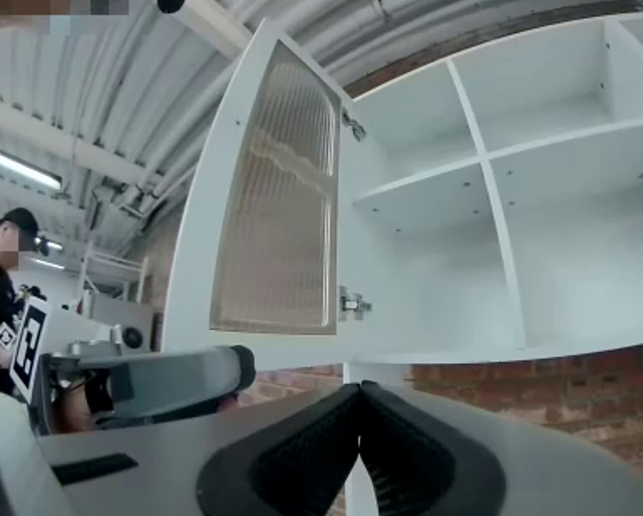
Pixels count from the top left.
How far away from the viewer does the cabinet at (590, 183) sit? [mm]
336

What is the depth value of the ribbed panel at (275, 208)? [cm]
37.3

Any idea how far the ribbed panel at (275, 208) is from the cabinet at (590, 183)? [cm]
62.3

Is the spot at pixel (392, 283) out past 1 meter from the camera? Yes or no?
no

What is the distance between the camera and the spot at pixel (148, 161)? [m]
2.362

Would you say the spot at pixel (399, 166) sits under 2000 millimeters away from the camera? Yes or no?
yes

